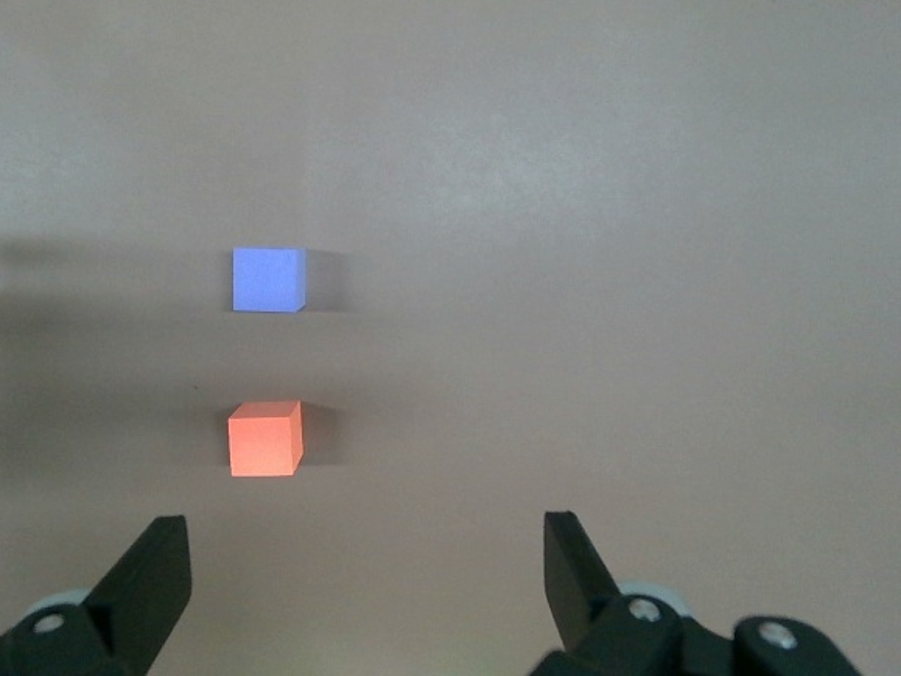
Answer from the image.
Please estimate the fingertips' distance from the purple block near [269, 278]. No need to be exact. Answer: 44 centimetres
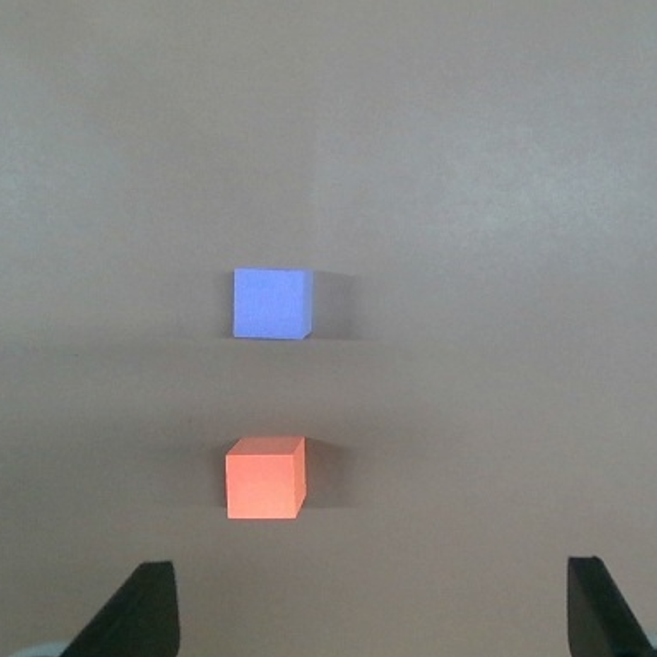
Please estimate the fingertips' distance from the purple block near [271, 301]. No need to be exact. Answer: 44 centimetres
